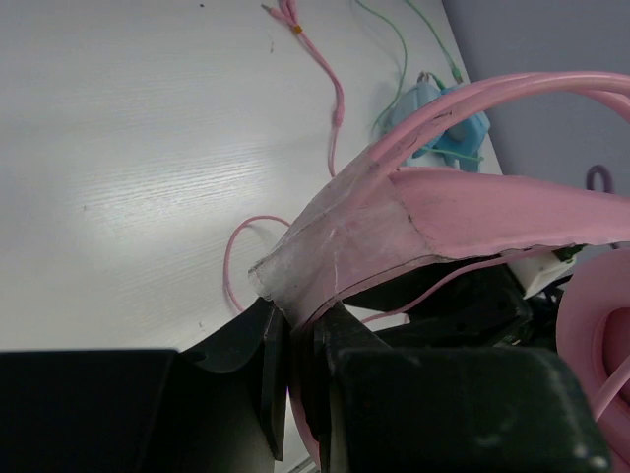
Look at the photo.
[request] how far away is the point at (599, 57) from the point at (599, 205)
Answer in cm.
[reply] 70.2 cm
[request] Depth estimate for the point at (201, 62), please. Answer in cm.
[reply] 47.2 cm
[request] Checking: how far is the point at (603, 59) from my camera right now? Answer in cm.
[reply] 61.9 cm
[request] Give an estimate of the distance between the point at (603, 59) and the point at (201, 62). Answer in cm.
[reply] 63.1 cm
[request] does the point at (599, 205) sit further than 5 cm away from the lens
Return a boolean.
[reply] True
